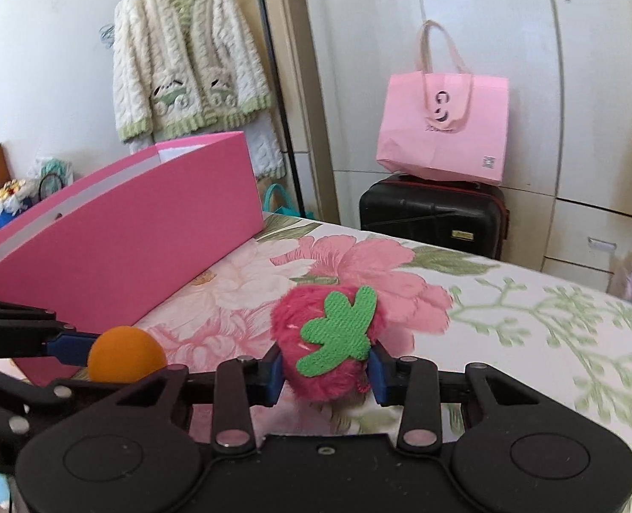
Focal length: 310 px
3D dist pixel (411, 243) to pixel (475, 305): 94 millimetres.
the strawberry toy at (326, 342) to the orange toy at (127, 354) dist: 84 millimetres.
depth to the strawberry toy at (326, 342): 122 millimetres.
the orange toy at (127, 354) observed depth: 110 millimetres.
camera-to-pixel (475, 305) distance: 194 millimetres.
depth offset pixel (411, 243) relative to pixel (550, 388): 147 millimetres.
